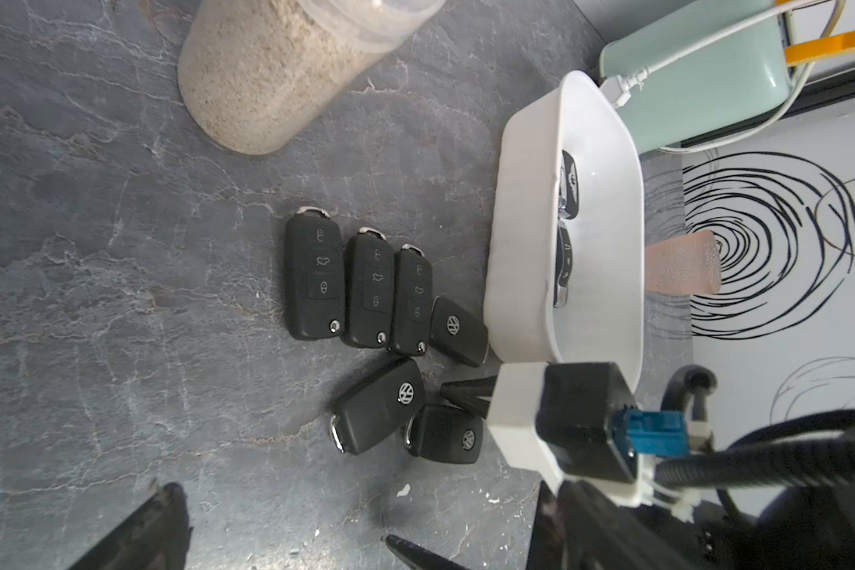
> From the fingertips, how far forward (along the gripper axis) is the jar near (302, 43)? Reply in plain English.
Roughly 0.087 metres.
> How much approach distance remains between the fingertips and the storage box near (521, 212)? Reply in plain English.
0.230 metres or so.
> what in-plane offset gets the end effector aligned with the jar near (302, 43) in the wrist cam view
Reply in plain English.
Jog 0.024 metres to the left and 0.094 metres up.
> Left or right of the gripper: the storage box near (521, 212)? Reply in plain English.
Confirmed: right.
